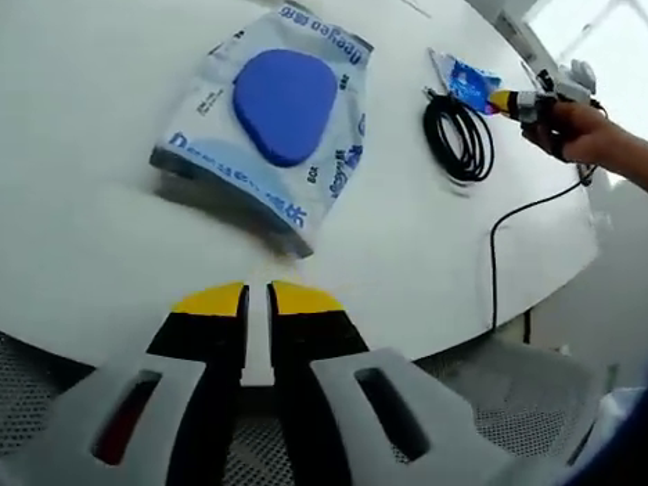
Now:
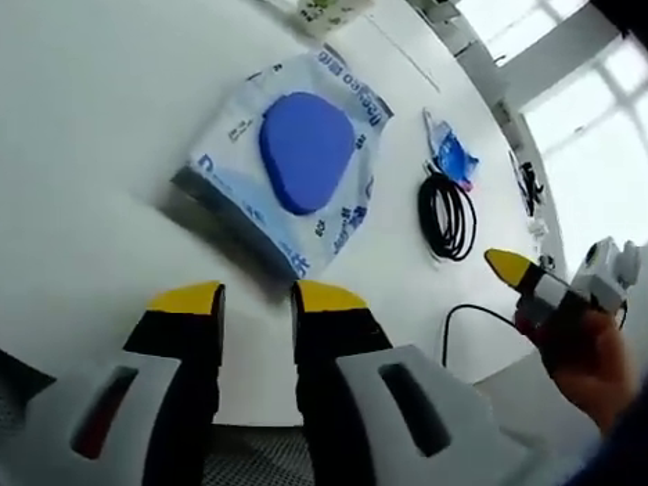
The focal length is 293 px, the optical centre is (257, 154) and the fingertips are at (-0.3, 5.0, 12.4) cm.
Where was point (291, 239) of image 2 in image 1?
[282, 192]
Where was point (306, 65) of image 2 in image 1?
[270, 24]
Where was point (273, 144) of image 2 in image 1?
[247, 107]
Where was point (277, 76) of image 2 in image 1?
[240, 43]
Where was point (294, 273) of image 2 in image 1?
[288, 226]
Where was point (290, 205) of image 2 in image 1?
[275, 159]
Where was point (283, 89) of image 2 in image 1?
[249, 53]
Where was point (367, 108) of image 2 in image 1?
[343, 48]
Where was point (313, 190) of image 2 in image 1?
[299, 140]
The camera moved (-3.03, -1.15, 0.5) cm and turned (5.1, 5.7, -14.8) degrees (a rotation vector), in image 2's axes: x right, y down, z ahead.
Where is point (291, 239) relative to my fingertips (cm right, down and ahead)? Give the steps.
In image 1: (282, 192)
Lens distortion: small
Corrected for the turn = (282, 192) rotated by (-5.1, -5.7, 14.8) degrees = (239, 220)
Disparity in x = 239 - 291 = -52 px
Pixels from centre = 239 - 257 = -18 px
Depth = (focal length * move right - pixels from centre * move ahead) / disparity = (293 * (-3.03) - (-18) * 0.5) / (-52) = (-887.79 - (-9)) / (-52) = -878.79 / (-52) = 16.9 cm
Right of the camera: about 2.0 cm
Down from the camera: about 5.1 cm
From the fingertips = (right, down, depth) - fingertips = (2.0, 5.1, 16.9) - (-0.3, 5.0, 12.4) = (2.3, 0.1, 4.5) cm
Between the fingers? no
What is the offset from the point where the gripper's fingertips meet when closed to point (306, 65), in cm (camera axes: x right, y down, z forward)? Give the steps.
In image 1: (270, 24)
Lens distortion: small
Corrected for the turn = (270, 24) rotated by (-5.1, -5.7, 14.8) degrees = (269, 58)
Disparity in x = 269 - 306 = -37 px
Pixels from centre = 269 - 257 = 12 px
Depth = (focal length * move right - pixels from centre * move ahead) / disparity = (293 * (-3.03) - 12 * 0.5) / (-37) = (-887.79 - 6) / (-37) = -893.79 / (-37) = 24.2 cm
Right of the camera: about 4.2 cm
Down from the camera: about -7.7 cm
From the fingertips = (right, down, depth) - fingertips = (4.2, -7.7, 24.2) - (-0.3, 5.0, 12.4) = (4.5, -12.7, 11.8) cm
Between the fingers? no
